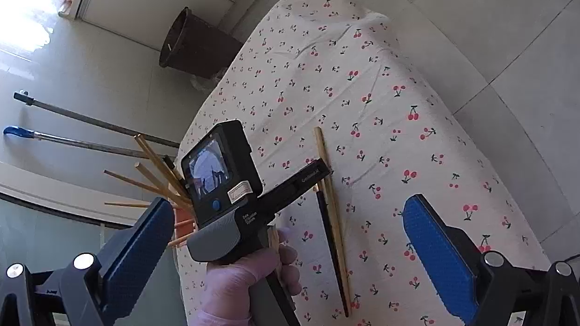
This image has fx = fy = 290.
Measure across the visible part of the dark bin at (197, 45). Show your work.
Real span ~ 22.4 cm
Edges: (183, 72), (213, 25)
Span in pixels = sqrt((213 - 183)**2 + (72 - 25)**2) = 56 px
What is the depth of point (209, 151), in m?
0.274
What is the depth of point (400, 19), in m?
0.648
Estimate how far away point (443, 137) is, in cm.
25.6
